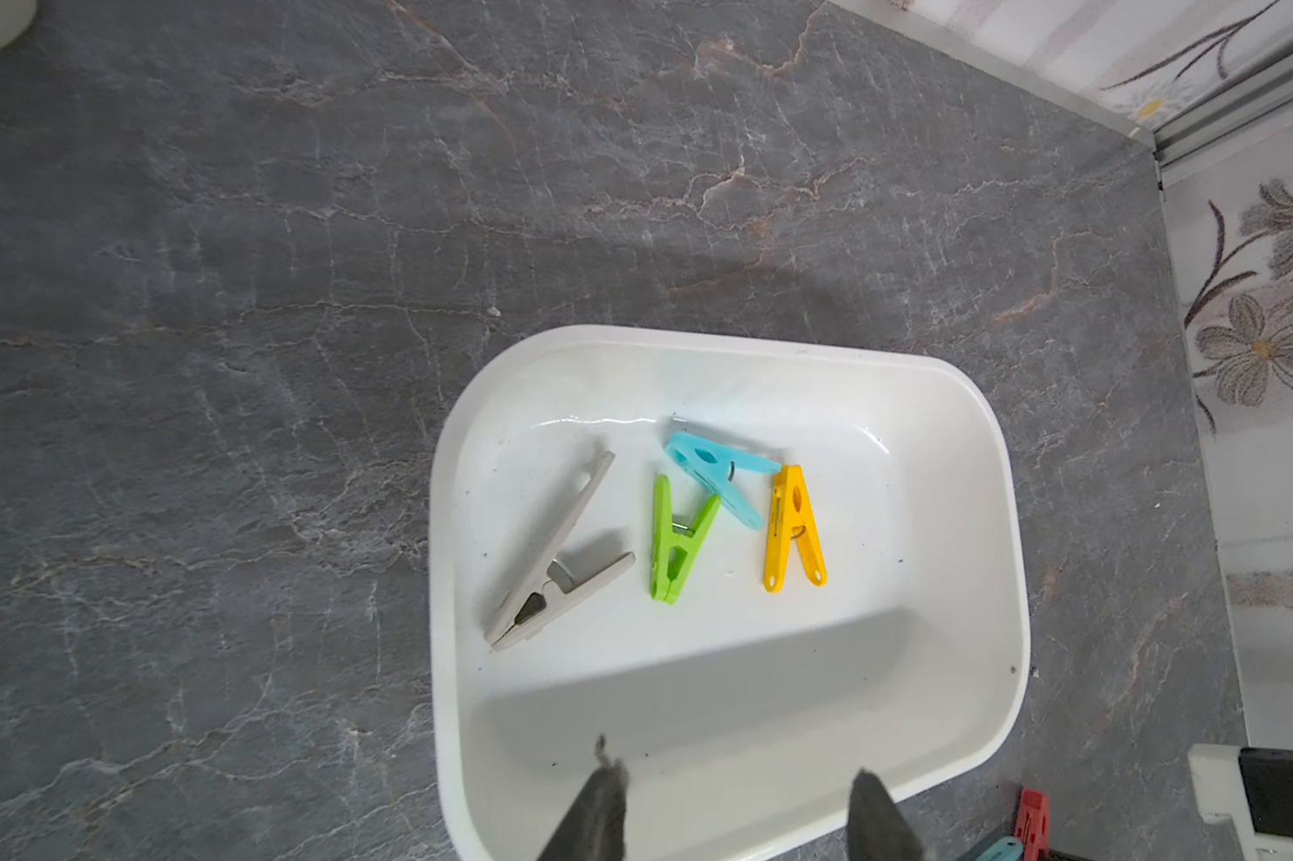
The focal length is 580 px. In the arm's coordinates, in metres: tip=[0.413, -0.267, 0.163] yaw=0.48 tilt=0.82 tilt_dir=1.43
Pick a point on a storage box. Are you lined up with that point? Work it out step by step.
Storage box: pixel (992, 528)
Spot straight below the gripper: (729, 793)
Gap right in the image ≈ 0.191 m
Gap up in the image ≈ 0.051 m
Image right, in the arm's axes = (cos(yaw), sin(yaw)) = (cos(0.48), sin(0.48)) = (0.887, 0.462)
Image up, in the arm's axes = (-sin(yaw), cos(yaw)) = (-0.462, 0.887)
Move = gap right × image right + gap up × image up = 0.191 × (0.887, 0.462) + 0.051 × (-0.462, 0.887) = (0.146, 0.133) m
Goal = tip + move = (0.413, -0.267) + (0.146, 0.133) = (0.559, -0.134) m
Length of the move = √(0.146² + 0.133²) = 0.197 m
Lined up (within 0.02 m)? 0.197 ≥ 0.02, so no
